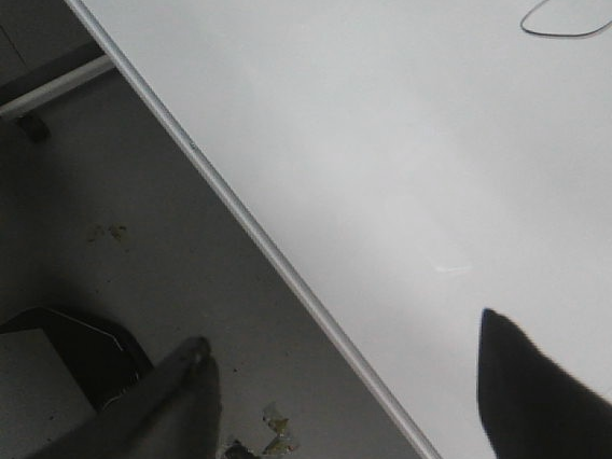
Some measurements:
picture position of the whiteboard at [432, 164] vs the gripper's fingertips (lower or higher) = Higher.
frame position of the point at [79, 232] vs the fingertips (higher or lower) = Higher.
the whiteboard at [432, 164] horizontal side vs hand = Right.
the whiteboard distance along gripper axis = 0.253m.
